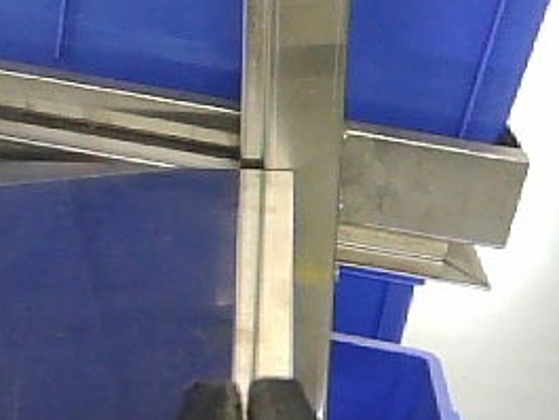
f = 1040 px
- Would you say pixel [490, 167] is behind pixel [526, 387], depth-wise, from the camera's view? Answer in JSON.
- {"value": false}
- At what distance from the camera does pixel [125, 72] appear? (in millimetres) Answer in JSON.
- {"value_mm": 737}
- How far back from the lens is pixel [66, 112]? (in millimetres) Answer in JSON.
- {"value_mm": 700}
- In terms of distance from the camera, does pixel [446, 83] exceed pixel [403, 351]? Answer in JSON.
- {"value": false}
